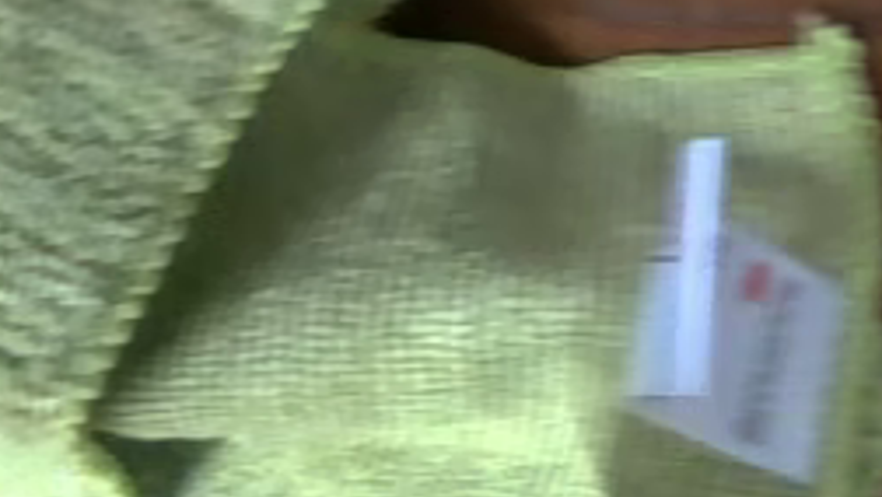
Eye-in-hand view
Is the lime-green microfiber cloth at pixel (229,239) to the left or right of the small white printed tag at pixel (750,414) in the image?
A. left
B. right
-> A. left
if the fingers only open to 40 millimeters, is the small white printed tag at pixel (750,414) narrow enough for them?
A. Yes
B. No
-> A. Yes
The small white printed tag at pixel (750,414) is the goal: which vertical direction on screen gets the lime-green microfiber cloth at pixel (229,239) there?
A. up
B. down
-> B. down
